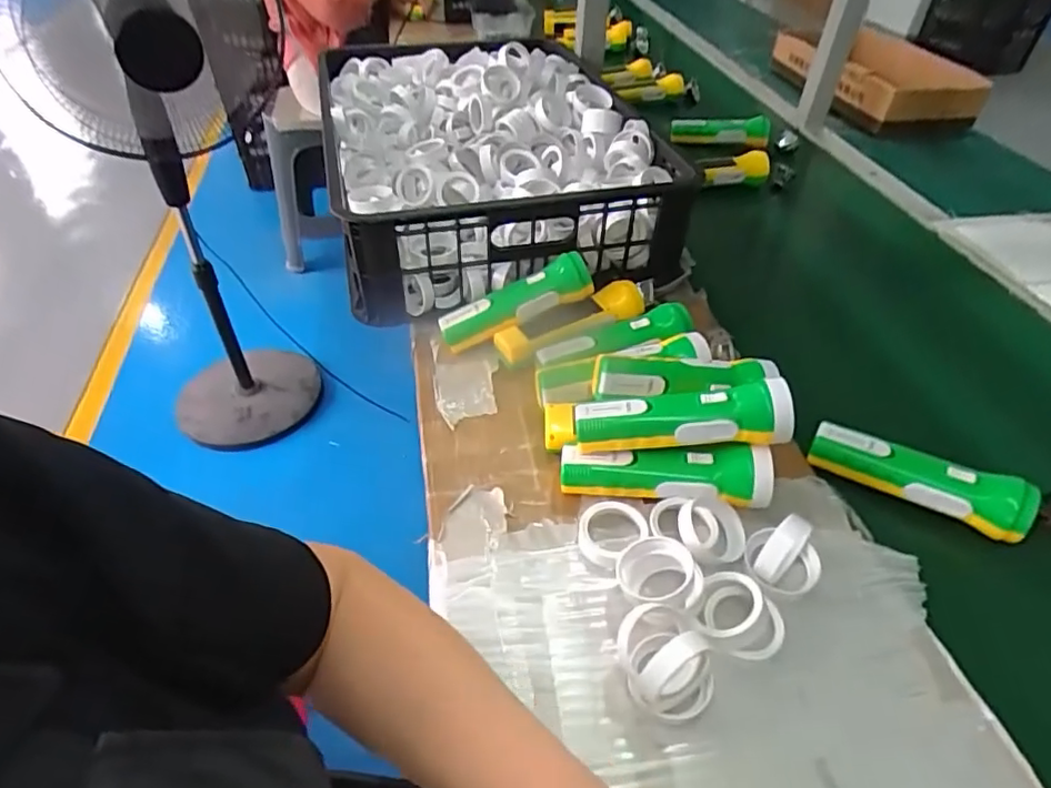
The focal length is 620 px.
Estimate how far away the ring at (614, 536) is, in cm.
48.5
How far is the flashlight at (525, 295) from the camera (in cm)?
64.6
